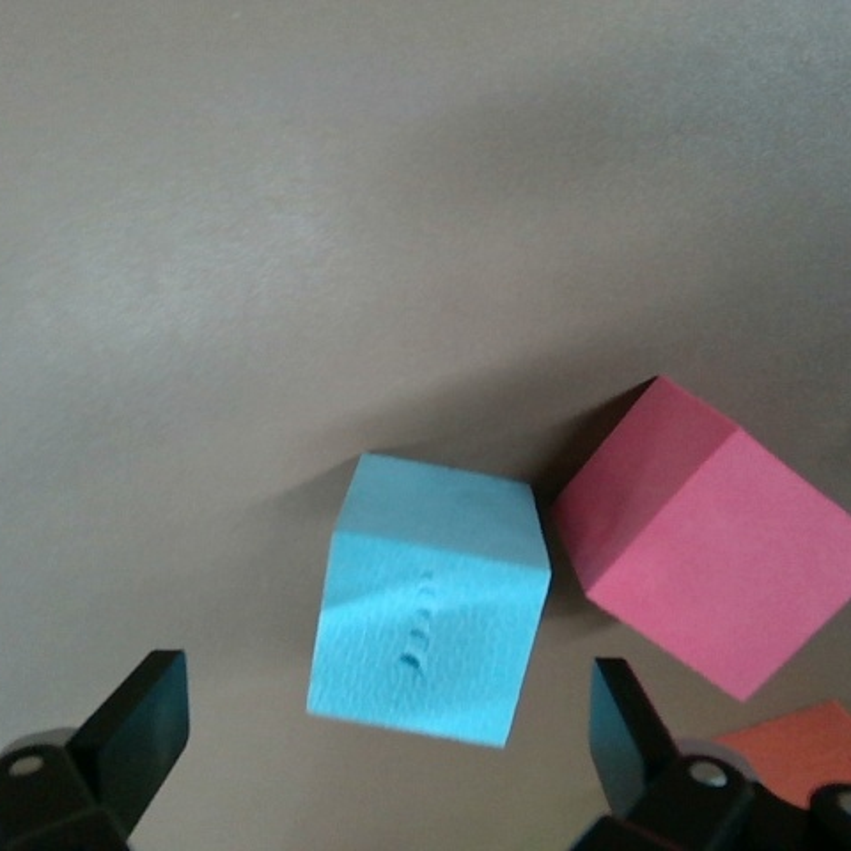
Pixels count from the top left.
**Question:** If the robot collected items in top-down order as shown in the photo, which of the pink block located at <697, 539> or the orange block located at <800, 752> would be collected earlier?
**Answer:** the pink block

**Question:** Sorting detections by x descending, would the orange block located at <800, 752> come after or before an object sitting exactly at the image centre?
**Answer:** before

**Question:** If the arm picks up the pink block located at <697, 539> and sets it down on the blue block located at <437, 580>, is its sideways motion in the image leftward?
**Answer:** yes

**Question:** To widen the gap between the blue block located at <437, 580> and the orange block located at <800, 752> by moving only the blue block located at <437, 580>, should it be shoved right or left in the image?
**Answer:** left

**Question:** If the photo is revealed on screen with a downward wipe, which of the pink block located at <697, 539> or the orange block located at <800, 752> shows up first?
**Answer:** the pink block

